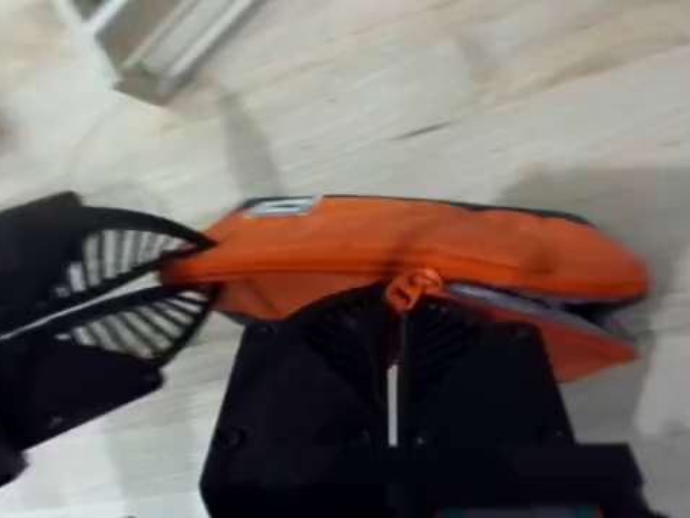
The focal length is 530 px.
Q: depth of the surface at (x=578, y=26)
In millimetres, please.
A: ~264 millimetres.
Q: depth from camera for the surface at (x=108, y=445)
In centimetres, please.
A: ~38.1 centimetres.
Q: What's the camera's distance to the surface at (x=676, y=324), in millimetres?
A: ~247 millimetres.
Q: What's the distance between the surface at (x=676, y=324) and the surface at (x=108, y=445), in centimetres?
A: ~36.5 centimetres.
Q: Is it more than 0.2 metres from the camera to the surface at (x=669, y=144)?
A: Yes.
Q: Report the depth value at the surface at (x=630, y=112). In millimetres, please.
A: ~255 millimetres.
